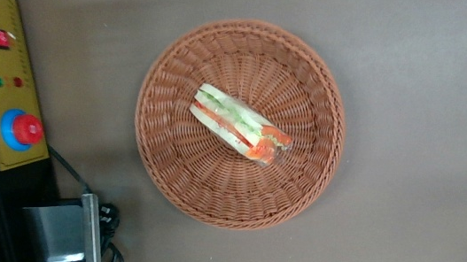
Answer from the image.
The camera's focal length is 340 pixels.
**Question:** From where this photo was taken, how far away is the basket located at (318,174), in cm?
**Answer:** About 49.8 cm.

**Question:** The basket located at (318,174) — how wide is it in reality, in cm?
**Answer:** About 29.3 cm across.

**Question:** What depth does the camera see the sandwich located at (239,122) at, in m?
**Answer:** Its depth is about 0.423 m.

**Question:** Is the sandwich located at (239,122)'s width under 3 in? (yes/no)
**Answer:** yes

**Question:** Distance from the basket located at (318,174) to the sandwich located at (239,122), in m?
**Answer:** Roughly 0.146 m.

